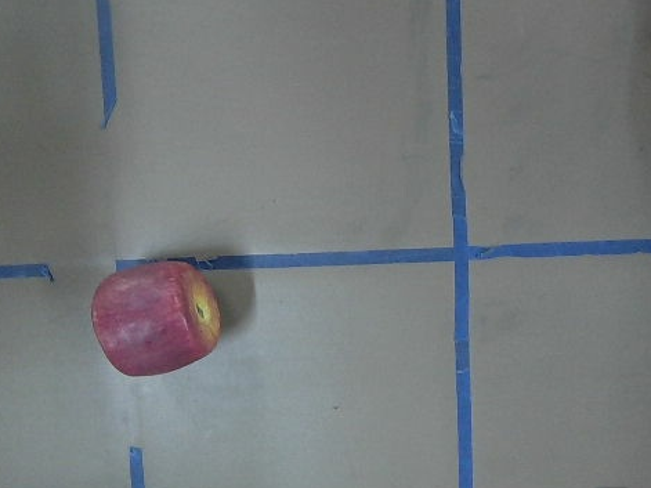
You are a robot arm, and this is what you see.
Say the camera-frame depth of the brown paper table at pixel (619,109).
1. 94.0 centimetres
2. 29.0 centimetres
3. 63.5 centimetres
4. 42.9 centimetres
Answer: 4.
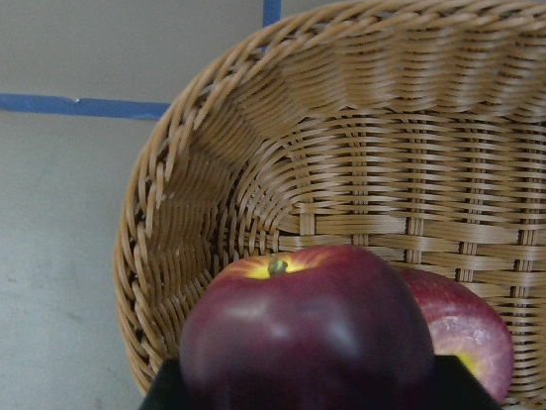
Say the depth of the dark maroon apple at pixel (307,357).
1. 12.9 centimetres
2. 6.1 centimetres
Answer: 1.
